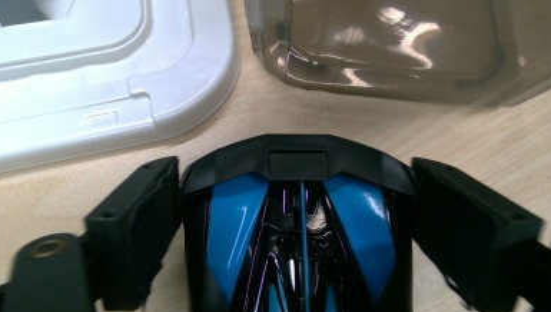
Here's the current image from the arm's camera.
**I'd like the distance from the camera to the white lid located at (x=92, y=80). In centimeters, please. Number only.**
12.5

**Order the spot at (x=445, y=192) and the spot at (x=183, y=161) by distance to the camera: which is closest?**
spot at (x=445, y=192)

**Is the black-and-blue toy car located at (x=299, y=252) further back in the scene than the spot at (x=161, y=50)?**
No.

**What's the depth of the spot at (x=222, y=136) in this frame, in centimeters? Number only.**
12.7

